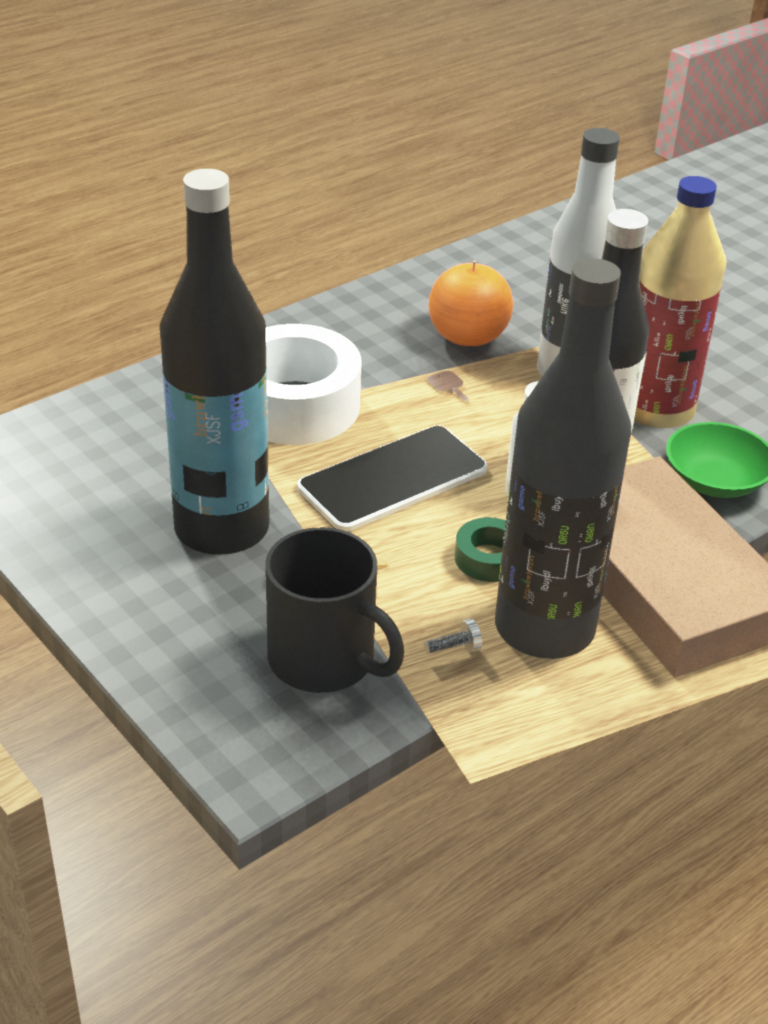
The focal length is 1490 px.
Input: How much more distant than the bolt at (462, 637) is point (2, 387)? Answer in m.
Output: 1.463 m
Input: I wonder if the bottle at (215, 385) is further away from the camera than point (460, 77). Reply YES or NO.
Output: NO
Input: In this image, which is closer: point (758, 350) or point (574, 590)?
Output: point (574, 590)
